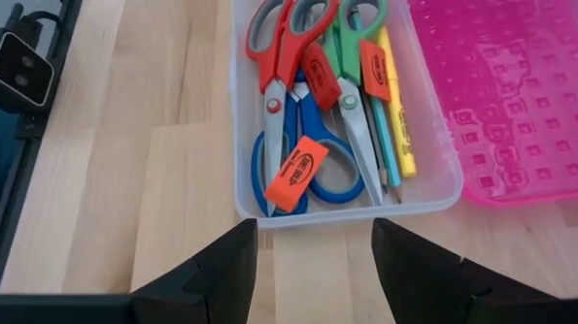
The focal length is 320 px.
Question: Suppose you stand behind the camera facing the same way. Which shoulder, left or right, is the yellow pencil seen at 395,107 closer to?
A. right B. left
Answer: A. right

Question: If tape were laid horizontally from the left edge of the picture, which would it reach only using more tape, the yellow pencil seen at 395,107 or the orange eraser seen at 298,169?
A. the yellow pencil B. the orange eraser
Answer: A. the yellow pencil

